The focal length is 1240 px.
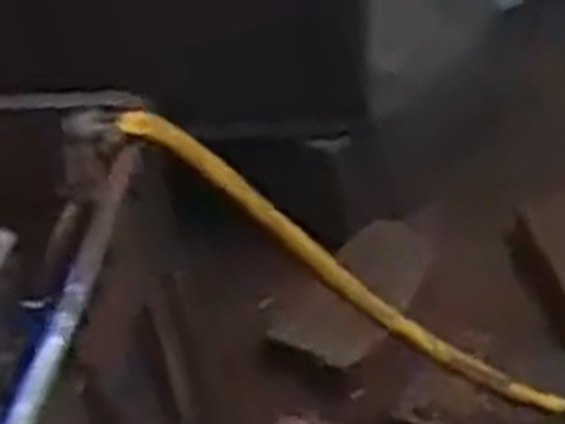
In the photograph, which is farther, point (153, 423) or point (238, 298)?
point (238, 298)

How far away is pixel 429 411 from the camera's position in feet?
4.112

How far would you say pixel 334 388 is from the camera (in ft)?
4.508

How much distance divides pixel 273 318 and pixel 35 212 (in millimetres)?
277

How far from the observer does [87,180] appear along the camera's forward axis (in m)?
1.160

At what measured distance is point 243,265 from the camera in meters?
1.338

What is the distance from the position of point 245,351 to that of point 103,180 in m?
0.391

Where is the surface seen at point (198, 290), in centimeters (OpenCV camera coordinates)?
(-9.4, 8.9, 141.0)

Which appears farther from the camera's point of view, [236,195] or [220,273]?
[220,273]

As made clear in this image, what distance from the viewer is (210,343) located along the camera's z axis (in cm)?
147.4

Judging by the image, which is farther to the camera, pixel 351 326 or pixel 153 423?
pixel 351 326

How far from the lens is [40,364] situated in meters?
0.841

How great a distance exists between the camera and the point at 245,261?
4.376 feet

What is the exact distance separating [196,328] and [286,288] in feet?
0.616

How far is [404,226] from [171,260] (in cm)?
48.4

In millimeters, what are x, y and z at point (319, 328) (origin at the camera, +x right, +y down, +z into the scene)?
(40, 125, 1327)

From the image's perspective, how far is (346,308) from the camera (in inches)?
50.42

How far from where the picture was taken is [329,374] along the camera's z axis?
136.7 centimetres

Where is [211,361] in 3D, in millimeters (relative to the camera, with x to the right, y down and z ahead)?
(-85, 182, 1510)

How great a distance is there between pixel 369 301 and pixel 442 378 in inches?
4.31

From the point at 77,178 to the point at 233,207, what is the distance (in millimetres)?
149
